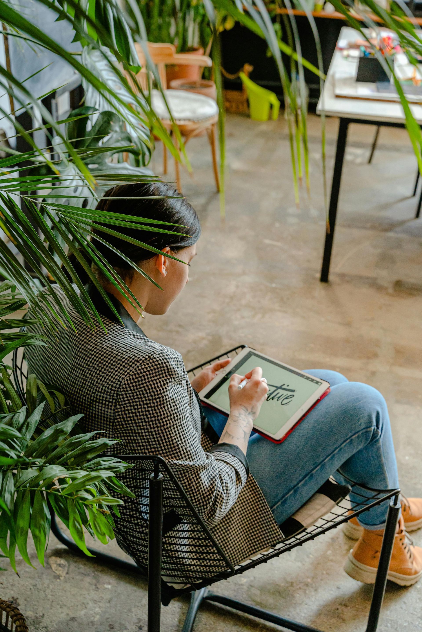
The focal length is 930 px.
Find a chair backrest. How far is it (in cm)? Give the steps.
Location: (178, 518)
Opposite edges: (15, 349), (212, 579)
Apparent span = √((212 - 15)² + (579 - 349)²) = 303 px
True span ≈ 54.0 cm
Distance = focal length · true span / apparent span = 930 · 54.0 / 303 = 165.7 cm
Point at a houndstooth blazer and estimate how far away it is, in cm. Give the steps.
Location: (154, 423)
Opposite edges: (55, 286), (262, 548)
Apparent span = √((262 - 55)² + (548 - 286)²) = 334 px
True span ≈ 56.3 cm
Distance = focal length · true span / apparent span = 930 · 56.3 / 334 = 156.8 cm
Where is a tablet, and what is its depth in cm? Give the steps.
Location: (279, 395)
Opposite edges: (212, 381), (317, 403)
Apparent span = √((317 - 212)² + (403 - 381)²) = 107 px
True span ≈ 21.8 cm
Distance = focal length · true span / apparent span = 930 · 21.8 / 107 = 189.5 cm
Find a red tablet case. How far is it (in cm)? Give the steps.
Location: (289, 431)
Opposite edges: (205, 416), (327, 394)
Apparent span = √((327 - 205)² + (416 - 394)²) = 124 px
True span ≈ 24.9 cm
Distance = focal length · true span / apparent span = 930 · 24.9 / 124 = 186.8 cm
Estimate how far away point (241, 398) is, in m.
1.759
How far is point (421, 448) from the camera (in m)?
2.479
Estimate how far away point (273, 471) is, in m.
1.777
